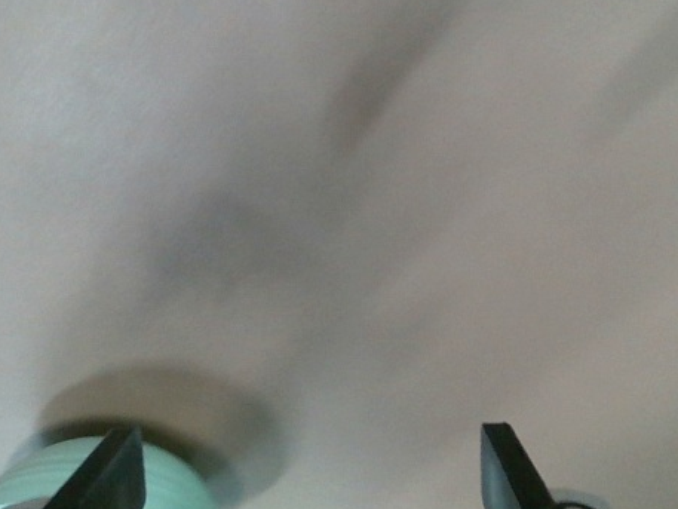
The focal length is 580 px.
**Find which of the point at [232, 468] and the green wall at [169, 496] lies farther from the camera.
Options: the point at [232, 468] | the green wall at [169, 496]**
the point at [232, 468]

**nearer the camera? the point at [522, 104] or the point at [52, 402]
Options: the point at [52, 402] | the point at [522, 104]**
the point at [522, 104]

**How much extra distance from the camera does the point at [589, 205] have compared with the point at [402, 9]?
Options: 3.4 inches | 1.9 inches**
1.9 inches

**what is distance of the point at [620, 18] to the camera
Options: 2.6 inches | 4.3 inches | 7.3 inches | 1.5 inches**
7.3 inches

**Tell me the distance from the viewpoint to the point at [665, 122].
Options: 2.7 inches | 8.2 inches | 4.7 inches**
8.2 inches

